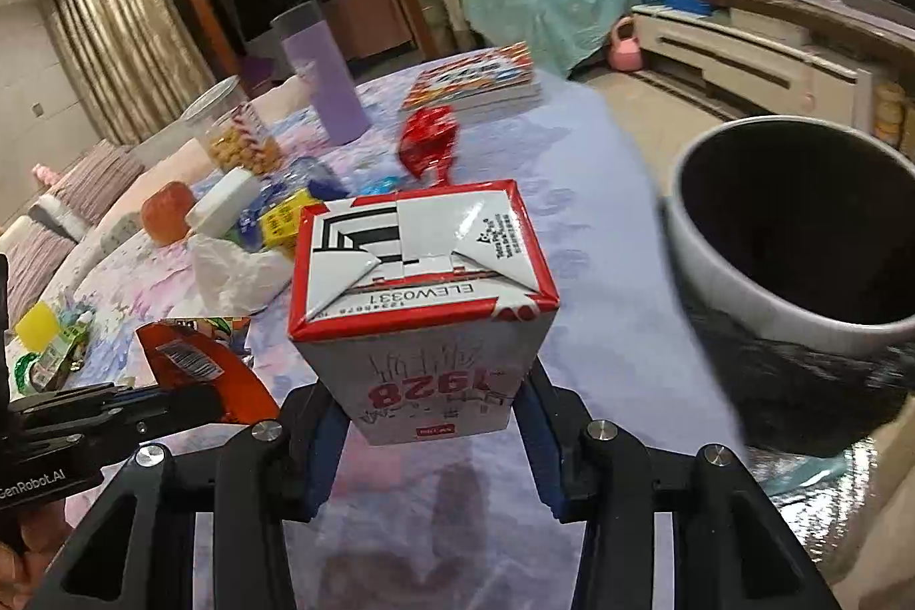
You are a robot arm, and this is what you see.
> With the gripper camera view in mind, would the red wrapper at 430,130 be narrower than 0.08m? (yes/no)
yes
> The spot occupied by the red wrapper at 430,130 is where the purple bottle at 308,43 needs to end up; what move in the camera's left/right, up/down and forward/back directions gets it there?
0.151m to the right, 0.158m down, 0.125m back
